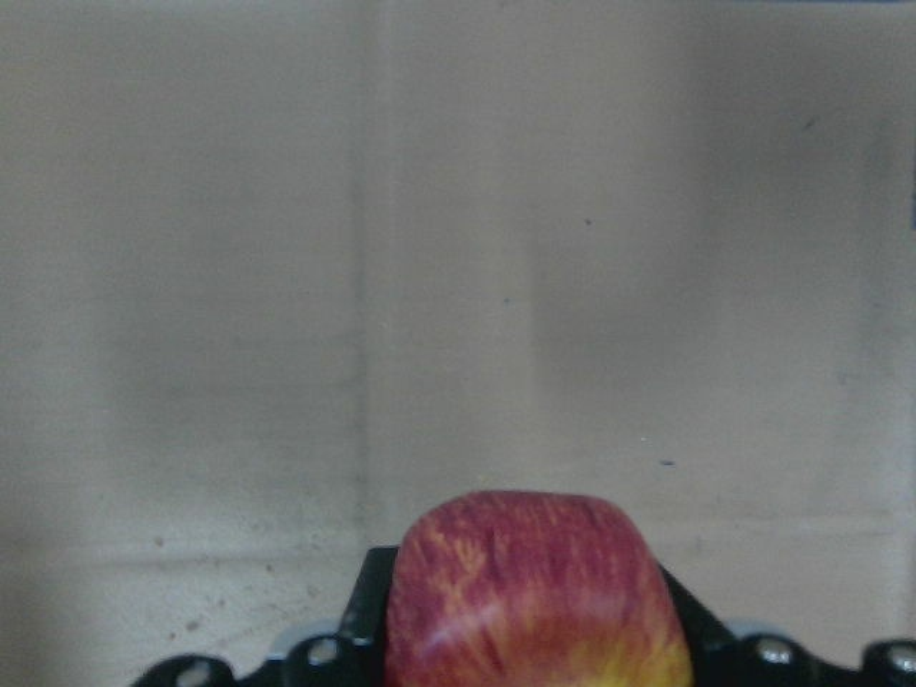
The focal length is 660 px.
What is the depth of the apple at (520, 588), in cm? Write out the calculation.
Physical span ≈ 5.0 cm
Opposite edges: (391, 588), (666, 588)
Span in the image = 666 - 391 = 275 px
Depth = focal length * physical span / span in the image = 660 * 5.0 / 275 = 12.0 cm
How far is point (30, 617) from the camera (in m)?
0.276
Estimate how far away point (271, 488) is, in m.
0.280
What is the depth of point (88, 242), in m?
0.267
